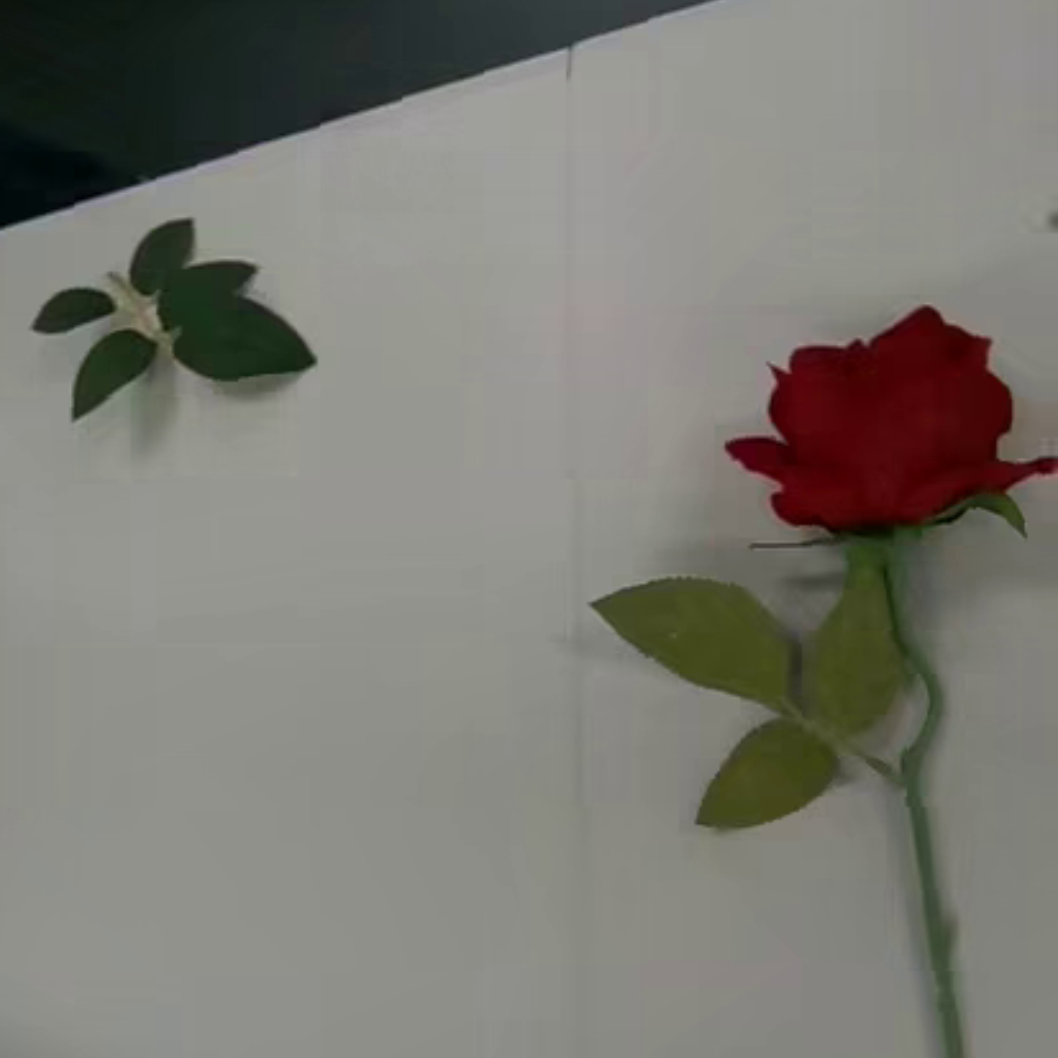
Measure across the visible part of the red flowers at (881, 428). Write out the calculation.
Actual span ≈ 5.9 cm
Opposite edges: (849, 343), (917, 523)
Span in the image = √((917 − 849)² + (523 − 343)²) = 192 px
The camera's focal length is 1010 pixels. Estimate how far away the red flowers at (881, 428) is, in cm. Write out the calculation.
Depth = focal length × actual span ÷ span in the image = 1010 × 5.9 ÷ 192 = 31.0 cm
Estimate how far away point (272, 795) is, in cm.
46.2
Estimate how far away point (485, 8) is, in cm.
129.5
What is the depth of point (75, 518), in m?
0.53
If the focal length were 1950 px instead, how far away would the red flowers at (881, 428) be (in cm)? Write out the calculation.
Depth = focal length × actual span ÷ span in the image = 1950 × 5.9 ÷ 192 = 59.9 cm
